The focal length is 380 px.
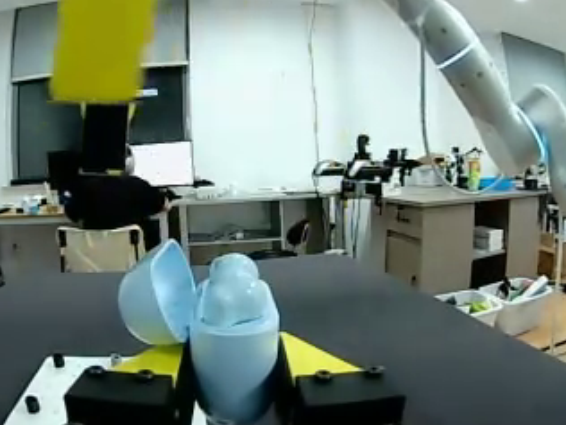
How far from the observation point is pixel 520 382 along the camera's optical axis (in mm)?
263

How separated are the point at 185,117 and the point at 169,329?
10.052 ft

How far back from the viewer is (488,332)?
1.215 feet

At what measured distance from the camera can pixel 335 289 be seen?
1.846 ft

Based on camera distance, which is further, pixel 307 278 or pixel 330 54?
pixel 330 54

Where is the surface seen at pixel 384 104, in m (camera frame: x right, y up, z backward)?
(0.868, 0.886, -3.010)

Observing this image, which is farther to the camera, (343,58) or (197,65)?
(343,58)

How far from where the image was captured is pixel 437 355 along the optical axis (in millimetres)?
339

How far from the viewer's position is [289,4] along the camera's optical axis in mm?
2965

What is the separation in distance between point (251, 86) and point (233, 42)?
1.382 feet

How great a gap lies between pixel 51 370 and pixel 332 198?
2466mm

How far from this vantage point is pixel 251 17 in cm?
289.9

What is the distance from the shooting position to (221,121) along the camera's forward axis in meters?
2.907

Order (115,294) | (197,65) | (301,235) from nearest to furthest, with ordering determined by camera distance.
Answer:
(115,294)
(301,235)
(197,65)

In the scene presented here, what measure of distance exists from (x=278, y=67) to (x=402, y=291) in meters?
2.778

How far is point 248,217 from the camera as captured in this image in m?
2.810

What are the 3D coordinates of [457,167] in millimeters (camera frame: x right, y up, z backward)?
(1304, 313, -2578)
